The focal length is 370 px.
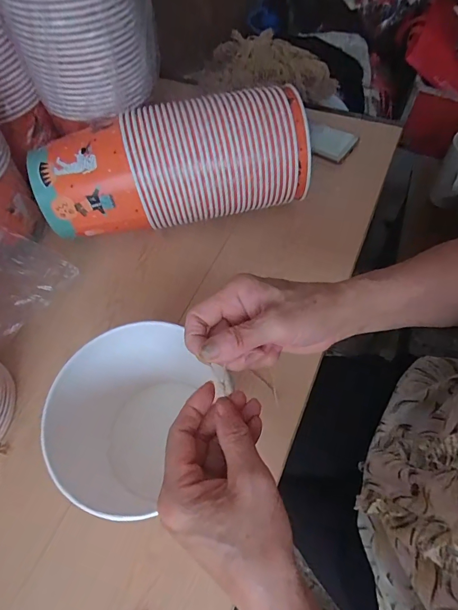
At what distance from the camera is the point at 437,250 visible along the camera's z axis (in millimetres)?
362

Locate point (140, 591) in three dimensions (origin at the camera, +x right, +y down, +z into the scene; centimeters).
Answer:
(-11.5, 37.3, 47.8)

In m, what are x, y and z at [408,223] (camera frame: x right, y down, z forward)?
(0.470, -0.214, 0.961)

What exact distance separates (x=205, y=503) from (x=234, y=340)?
110 mm

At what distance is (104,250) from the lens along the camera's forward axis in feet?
1.715

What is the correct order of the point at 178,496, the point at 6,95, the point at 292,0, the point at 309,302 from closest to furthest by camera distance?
1. the point at 178,496
2. the point at 309,302
3. the point at 6,95
4. the point at 292,0

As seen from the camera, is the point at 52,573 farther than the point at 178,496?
Yes

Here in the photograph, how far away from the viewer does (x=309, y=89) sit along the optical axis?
29.74 inches

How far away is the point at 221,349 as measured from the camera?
11.02 inches

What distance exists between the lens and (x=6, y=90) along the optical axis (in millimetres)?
510

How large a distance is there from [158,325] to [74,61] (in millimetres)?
359

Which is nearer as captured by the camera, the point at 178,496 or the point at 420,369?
the point at 178,496

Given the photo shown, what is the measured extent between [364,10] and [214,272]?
114.2 centimetres

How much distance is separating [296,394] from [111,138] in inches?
15.57

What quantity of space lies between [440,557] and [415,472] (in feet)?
0.313

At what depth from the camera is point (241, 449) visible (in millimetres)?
245

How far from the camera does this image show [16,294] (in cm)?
47.6

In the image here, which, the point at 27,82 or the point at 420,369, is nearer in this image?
the point at 420,369

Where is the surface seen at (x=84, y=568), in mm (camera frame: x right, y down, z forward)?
(-186, 339, 471)

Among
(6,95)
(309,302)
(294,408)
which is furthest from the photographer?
(6,95)

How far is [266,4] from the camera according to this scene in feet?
3.918

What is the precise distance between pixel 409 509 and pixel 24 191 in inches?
24.30

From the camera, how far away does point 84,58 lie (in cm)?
45.5
